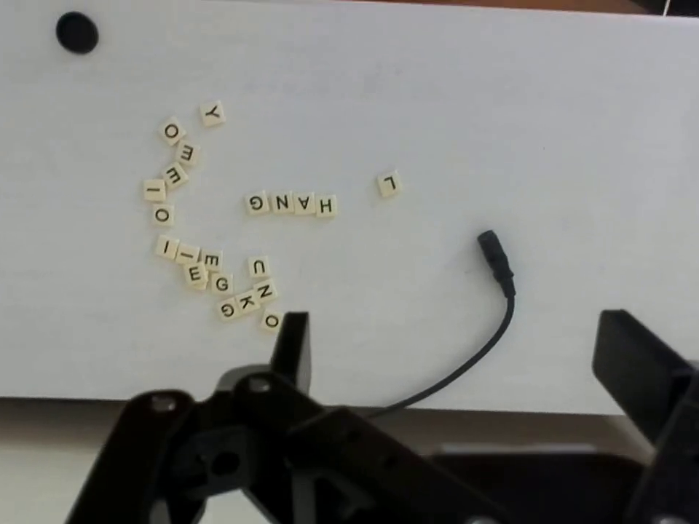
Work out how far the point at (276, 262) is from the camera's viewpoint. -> ~487 millimeters
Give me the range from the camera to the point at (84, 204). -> ~477 millimeters
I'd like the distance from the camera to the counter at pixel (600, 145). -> ~469 millimeters
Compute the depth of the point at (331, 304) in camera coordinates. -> ~494 millimeters
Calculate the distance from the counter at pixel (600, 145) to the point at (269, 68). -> ~296 millimeters
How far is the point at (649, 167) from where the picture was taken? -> ~472 millimeters
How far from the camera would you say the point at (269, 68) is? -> ~458 millimeters
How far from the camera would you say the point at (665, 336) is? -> ~499 millimeters
